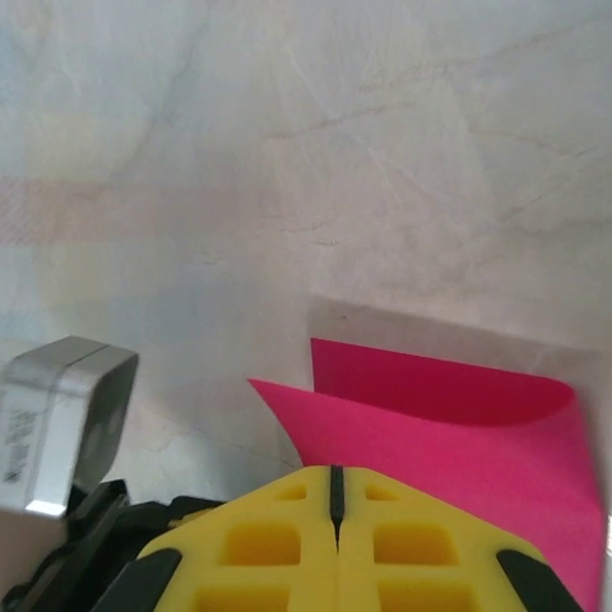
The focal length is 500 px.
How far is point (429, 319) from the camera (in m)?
0.13
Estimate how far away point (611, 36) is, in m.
0.09
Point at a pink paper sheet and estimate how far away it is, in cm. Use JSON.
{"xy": [483, 439], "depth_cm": 12.6}
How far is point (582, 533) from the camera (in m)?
0.11
